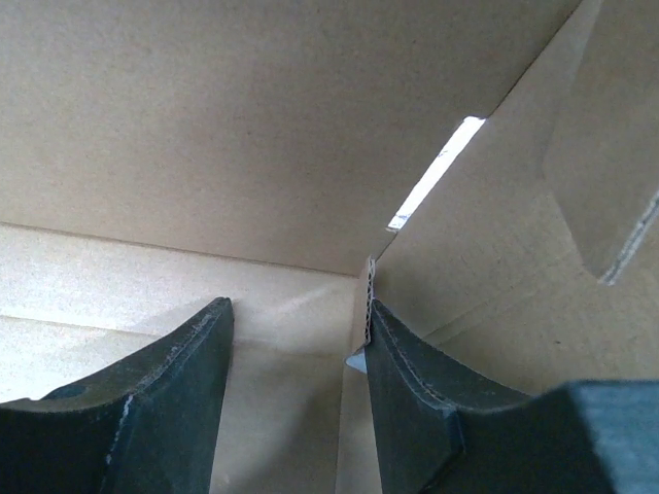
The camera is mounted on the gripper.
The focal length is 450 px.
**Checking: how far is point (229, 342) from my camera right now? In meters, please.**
About 0.140 m

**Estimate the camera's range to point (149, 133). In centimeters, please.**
About 10.4 cm

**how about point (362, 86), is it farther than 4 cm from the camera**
Yep

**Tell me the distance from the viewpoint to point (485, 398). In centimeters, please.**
About 6.8 cm

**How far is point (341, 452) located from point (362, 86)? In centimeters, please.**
About 12.0 cm

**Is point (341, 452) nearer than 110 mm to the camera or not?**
Nope

